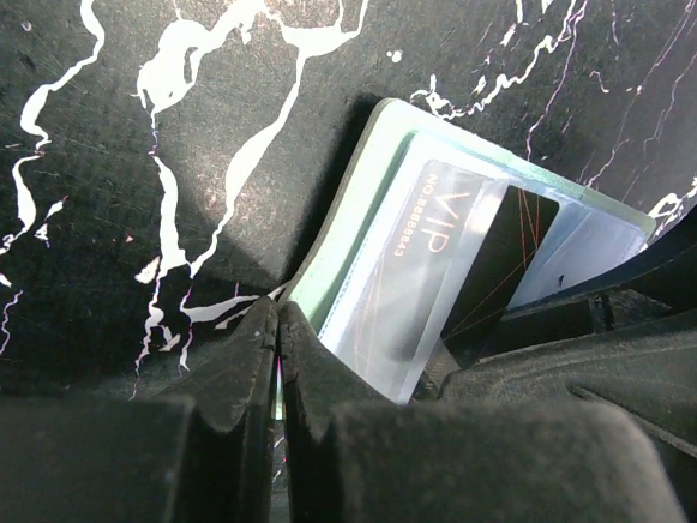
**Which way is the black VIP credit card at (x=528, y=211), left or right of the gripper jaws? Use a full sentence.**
Aligning the TCP with the black VIP credit card at (x=528, y=211) requires a shift to the right.

